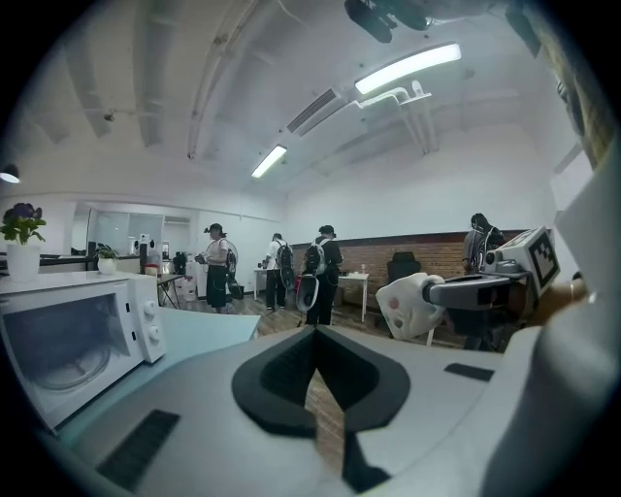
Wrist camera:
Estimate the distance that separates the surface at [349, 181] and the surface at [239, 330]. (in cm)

313.9 centimetres

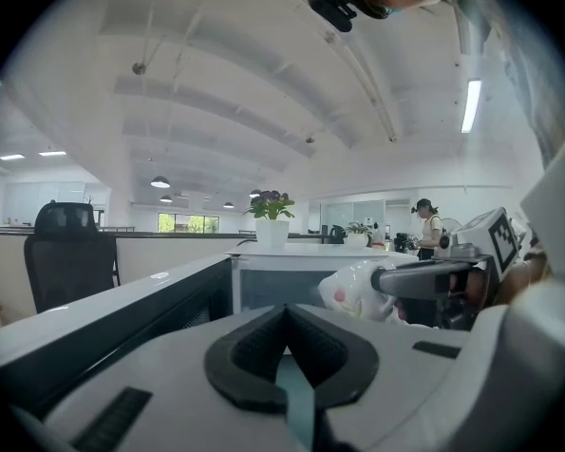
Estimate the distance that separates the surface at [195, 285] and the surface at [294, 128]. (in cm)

387.2 centimetres

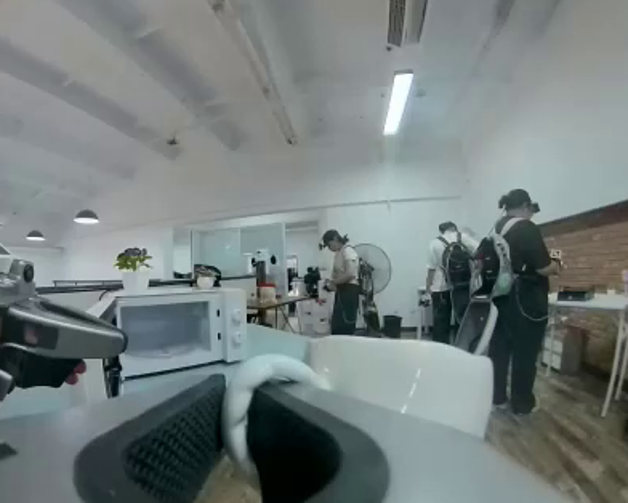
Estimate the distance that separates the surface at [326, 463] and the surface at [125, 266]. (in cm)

79.7 centimetres

